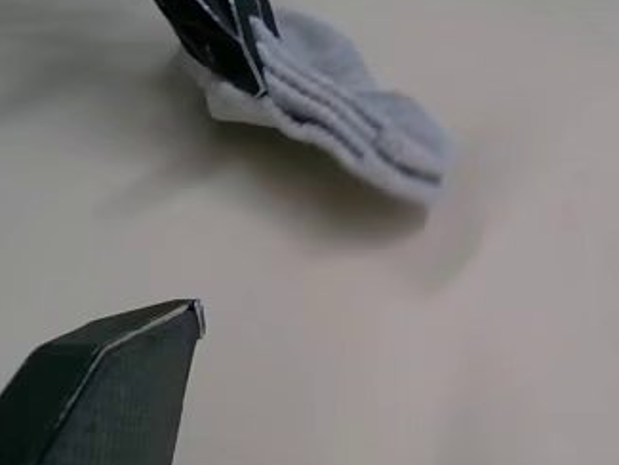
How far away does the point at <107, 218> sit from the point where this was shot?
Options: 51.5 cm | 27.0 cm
27.0 cm

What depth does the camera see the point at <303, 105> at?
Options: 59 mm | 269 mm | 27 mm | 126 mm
269 mm

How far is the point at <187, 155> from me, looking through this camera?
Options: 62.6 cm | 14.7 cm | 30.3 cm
30.3 cm

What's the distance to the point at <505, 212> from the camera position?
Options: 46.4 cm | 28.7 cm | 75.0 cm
28.7 cm

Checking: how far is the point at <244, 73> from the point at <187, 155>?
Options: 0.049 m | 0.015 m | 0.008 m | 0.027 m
0.049 m

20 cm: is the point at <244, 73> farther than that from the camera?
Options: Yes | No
Yes

